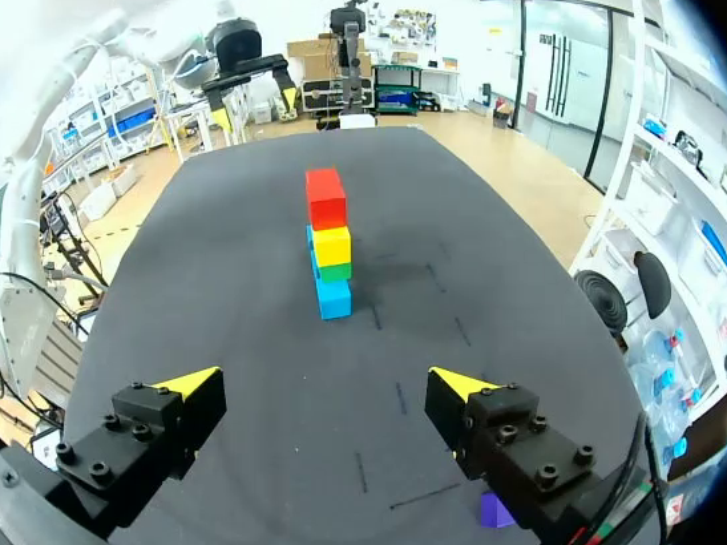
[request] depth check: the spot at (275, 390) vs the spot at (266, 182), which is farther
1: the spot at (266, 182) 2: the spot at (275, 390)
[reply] 1
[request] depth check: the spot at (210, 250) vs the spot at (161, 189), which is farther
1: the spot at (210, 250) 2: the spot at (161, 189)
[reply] 2
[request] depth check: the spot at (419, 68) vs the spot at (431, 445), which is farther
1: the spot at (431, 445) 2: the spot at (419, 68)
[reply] 2
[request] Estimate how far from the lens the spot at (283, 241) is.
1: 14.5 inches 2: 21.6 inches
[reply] 1
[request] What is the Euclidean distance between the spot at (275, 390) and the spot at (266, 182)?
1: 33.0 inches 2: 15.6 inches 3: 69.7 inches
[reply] 2
